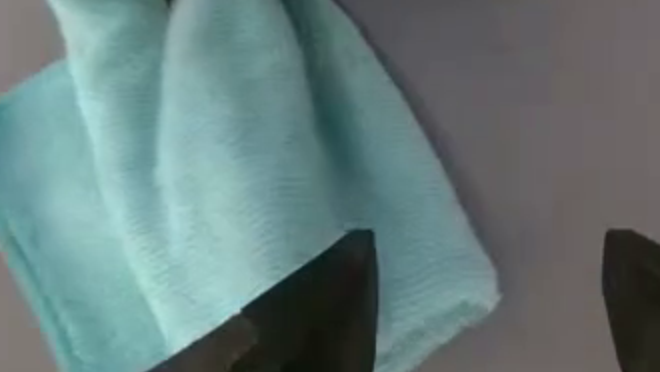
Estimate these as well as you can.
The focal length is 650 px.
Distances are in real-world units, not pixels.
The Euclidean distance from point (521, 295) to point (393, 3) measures 96 mm.
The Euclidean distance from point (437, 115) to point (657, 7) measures 71 mm.
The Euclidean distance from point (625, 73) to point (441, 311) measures 85 mm.
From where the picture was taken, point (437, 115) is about 189 mm away.
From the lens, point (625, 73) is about 173 mm away.
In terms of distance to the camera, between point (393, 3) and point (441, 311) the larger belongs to point (393, 3).
